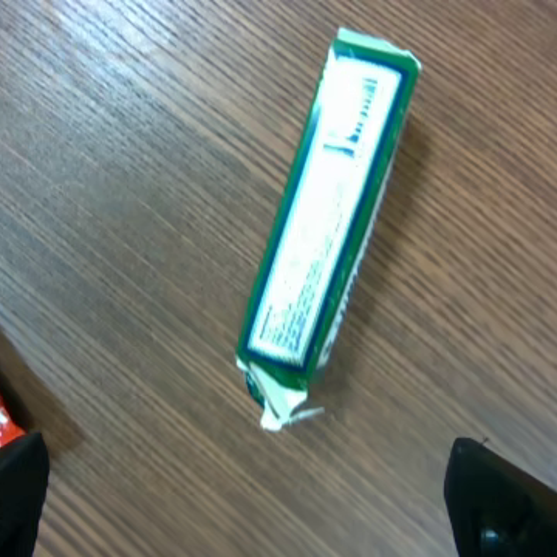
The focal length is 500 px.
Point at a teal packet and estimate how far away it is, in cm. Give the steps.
Position in the image: (348, 144)
Edge pixels: (263, 428), (377, 39)
Apparent size = √((377 − 263)² + (428 − 39)²) = 405 px
Actual size ≈ 11.3 cm
Distance = focal length × actual size / apparent size = 500 × 11.3 / 405 = 14.0 cm
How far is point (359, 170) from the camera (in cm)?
13.5
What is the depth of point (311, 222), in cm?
13.6
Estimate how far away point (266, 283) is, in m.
0.137
